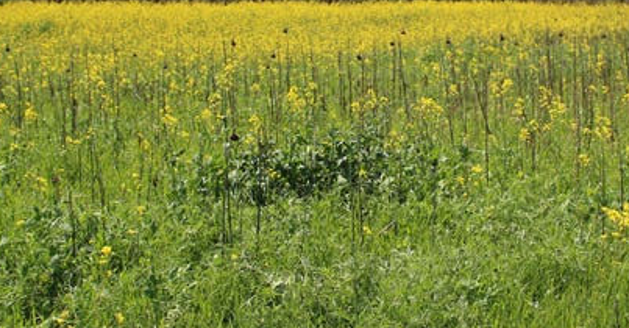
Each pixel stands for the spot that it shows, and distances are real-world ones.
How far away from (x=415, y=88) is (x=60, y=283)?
625cm

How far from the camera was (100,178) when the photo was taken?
17.9 feet

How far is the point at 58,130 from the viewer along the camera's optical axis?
7.50 m

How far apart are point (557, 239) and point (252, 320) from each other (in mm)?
1735

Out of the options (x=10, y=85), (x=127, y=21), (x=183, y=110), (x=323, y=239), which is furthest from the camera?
(x=127, y=21)

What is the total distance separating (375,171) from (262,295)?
1966 mm

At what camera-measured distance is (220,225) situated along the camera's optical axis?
180 inches

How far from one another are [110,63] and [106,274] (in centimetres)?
749

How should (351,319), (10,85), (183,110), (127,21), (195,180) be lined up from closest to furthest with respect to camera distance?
1. (351,319)
2. (195,180)
3. (183,110)
4. (10,85)
5. (127,21)

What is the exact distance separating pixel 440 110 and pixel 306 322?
3.69 meters

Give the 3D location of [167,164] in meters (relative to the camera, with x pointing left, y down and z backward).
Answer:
(1.11, 0.00, -5.91)

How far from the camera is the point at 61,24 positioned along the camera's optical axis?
17.6 m

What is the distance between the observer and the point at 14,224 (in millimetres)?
4712

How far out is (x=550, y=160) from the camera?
595cm

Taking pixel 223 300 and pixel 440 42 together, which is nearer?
pixel 223 300

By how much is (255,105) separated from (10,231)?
4.29 m

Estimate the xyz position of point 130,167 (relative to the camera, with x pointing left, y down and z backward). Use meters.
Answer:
(1.44, 0.03, -6.16)

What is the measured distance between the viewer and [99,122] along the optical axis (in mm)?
7711

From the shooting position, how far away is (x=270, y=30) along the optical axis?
56.3 ft

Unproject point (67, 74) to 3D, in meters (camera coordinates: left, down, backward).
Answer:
(3.42, -1.26, -10.95)

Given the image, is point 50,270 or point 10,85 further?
point 10,85

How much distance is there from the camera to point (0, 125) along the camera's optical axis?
24.9 feet

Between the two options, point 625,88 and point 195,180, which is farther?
point 625,88
